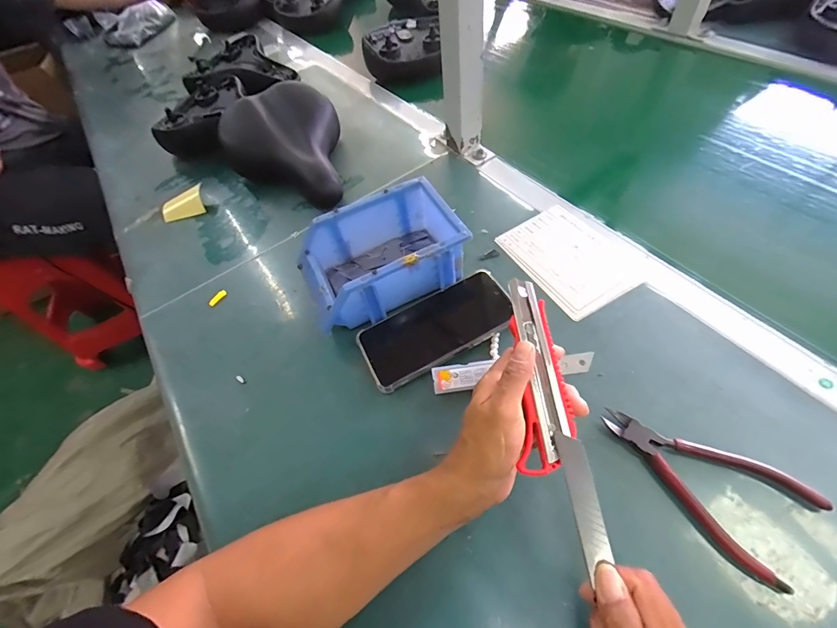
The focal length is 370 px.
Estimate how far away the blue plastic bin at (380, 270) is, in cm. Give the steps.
Edges: (307, 285), (463, 222)
Actual size across the view ≈ 19.3 cm
Size in pixels = √((463 − 307)² + (285 − 222)²) = 168 px
Distance from the camera = focal length × actual size ÷ size in pixels = 370 × 19.3 ÷ 168 = 42.5 cm
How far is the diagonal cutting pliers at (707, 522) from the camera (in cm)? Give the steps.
Edges: (605, 409), (792, 592)
Actual size across the view ≈ 20.8 cm
Size in pixels = √((792 − 605)² + (592 − 409)²) = 262 px
Distance from the camera = focal length × actual size ÷ size in pixels = 370 × 20.8 ÷ 262 = 29.4 cm
